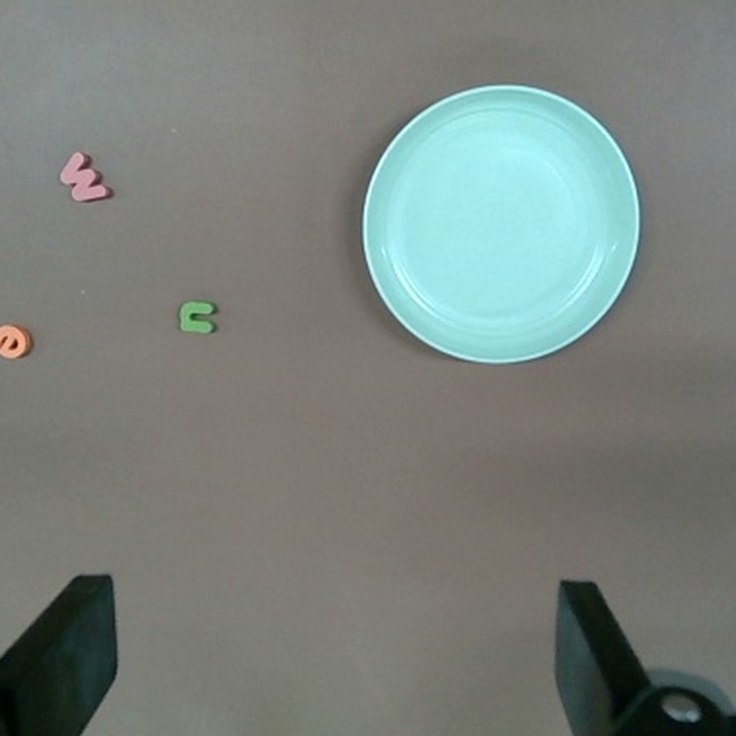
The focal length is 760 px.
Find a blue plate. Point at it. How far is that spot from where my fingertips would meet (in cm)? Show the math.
Where the fingertips would meet: pixel (342, 598), depth ≈ 16.4 cm
Blue plate: pixel (501, 199), depth ≈ 55.4 cm
Ahead = object depth - fingertip depth = 55.4 - 16.4 = 39.0 cm
Right of the fingertips ≈ 9.1 cm
Down from the fingertips ≈ -15.1 cm
Total distance = sqrt(ahead^2 + right^2 + down^2) = sqrt(39.0^2 + 9.1^2 + (-15.1)^2) = 42.8 cm
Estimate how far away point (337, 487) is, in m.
0.603
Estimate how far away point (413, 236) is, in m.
0.558
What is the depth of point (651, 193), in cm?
55.8
